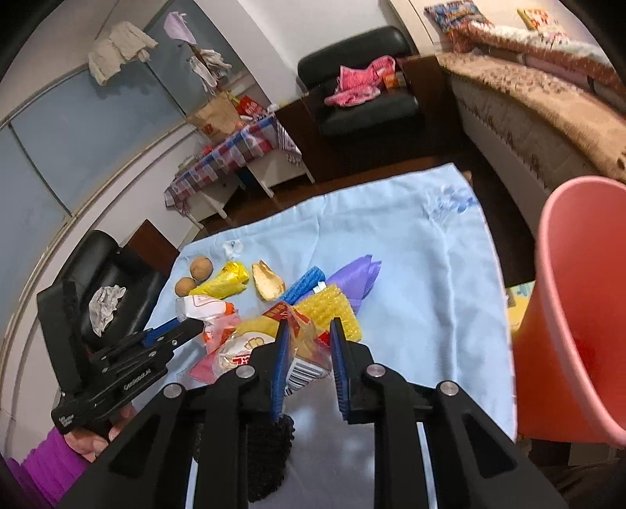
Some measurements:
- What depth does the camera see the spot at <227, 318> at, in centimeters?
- It's about 21.6 cm away.
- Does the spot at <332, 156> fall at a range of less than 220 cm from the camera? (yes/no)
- yes
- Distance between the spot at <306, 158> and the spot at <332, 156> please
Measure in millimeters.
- Looks like 149 mm.
